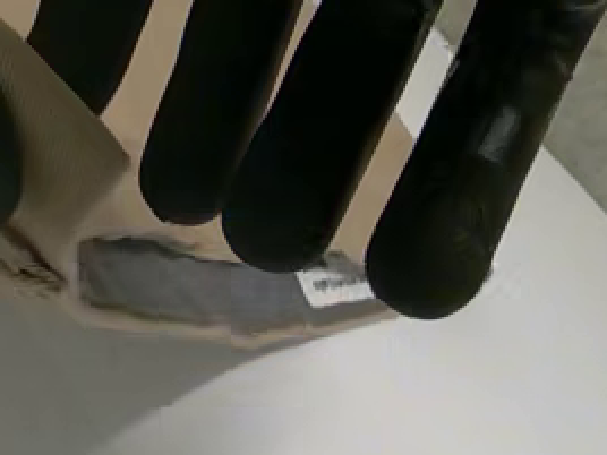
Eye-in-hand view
| nearer of point 580,175 and point 232,422 | Point 232,422. |
| deeper of point 35,417 and point 96,338 | Point 96,338. |
| proximity winner point 105,376 vs point 580,320 | Point 105,376. |
| sensor-to-point 524,442 distance | 0.383 metres. |
